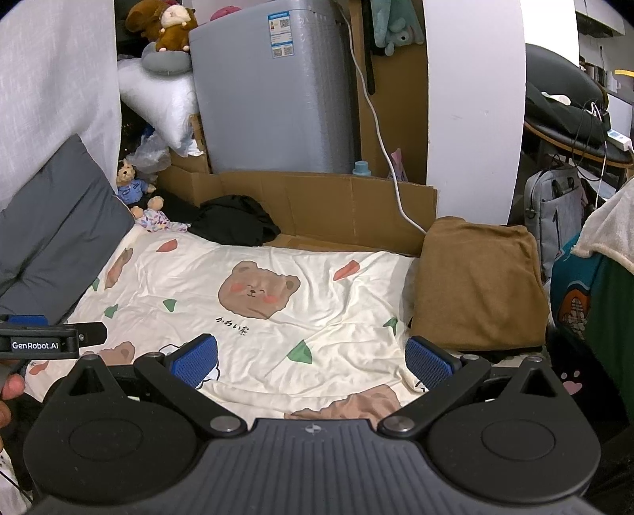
which is deeper the point at 157,213 or the point at 312,143
The more distant is the point at 157,213.
How far is the point at 406,288 from where the picture was taken?
697 millimetres, roughly.
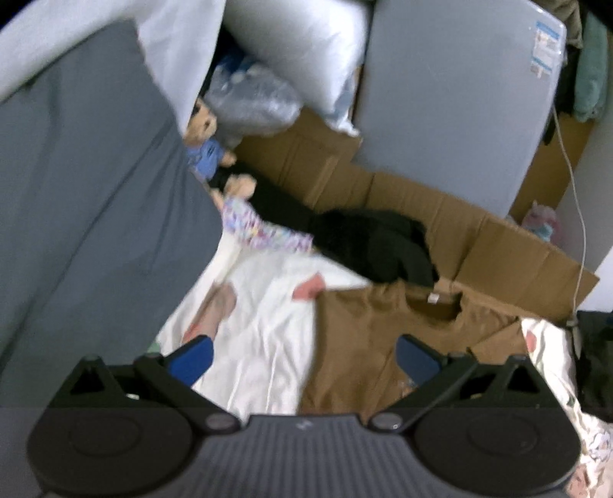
which is deeper the point at 244,406 or the point at 407,219
The more distant is the point at 407,219.
How far is the point at 461,326 from where the picture was taken?
554 millimetres, roughly.
